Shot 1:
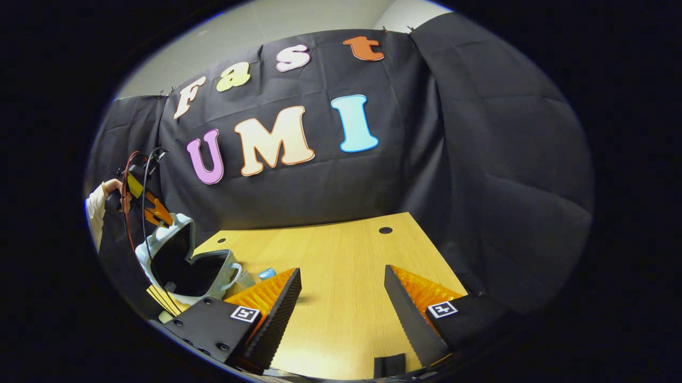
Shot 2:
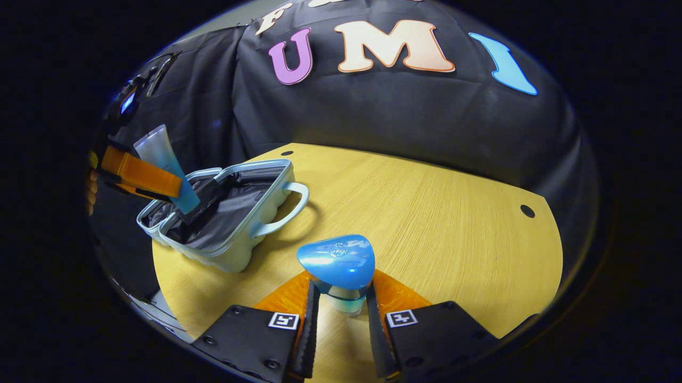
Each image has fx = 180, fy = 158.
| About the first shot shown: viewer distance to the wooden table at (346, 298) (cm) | 36.2 |
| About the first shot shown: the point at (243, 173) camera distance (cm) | 74.0 |
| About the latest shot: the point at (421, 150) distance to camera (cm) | 48.5 |
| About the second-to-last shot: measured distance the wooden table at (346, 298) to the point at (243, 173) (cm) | 74.7 |
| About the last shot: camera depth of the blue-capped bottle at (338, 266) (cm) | 8.5 |
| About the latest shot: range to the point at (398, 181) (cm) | 41.5 |
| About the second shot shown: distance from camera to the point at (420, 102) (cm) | 38.8 |
